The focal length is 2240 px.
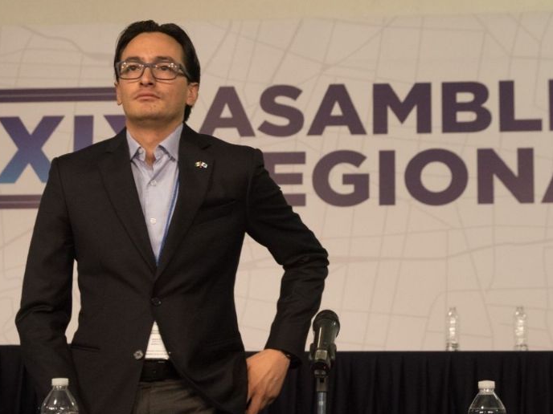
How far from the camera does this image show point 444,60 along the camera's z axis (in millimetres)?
12454

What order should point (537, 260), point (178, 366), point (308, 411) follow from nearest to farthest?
point (178, 366) < point (308, 411) < point (537, 260)

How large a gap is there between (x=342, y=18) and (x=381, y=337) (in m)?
1.87

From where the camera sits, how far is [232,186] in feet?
16.0

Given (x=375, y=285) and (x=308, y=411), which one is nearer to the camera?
(x=308, y=411)

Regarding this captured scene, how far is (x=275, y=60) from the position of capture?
12572 millimetres

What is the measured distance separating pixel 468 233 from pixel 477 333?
575 mm

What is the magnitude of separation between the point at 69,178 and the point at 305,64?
780 cm

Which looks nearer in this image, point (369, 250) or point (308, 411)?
point (308, 411)

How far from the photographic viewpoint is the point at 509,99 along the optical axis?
12.3 metres

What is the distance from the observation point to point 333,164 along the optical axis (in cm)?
1237

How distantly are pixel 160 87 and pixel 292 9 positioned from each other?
7.90 m

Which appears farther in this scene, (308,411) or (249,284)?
(249,284)

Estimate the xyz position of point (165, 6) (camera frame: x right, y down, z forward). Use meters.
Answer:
(-0.64, -1.16, 12.88)

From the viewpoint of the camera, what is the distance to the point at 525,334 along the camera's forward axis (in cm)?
1187

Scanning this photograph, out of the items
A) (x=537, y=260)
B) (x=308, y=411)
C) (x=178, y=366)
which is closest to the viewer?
(x=178, y=366)

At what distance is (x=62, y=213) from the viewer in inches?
186

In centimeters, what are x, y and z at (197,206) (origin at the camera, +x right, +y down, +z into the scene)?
(-17, 0, 473)

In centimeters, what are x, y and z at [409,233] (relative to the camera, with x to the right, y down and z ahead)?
(73, 15, 1219)

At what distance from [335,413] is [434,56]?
3.47m

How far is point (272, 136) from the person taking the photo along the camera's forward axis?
1251cm

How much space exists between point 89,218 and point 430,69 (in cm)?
792

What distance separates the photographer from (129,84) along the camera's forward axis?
191 inches
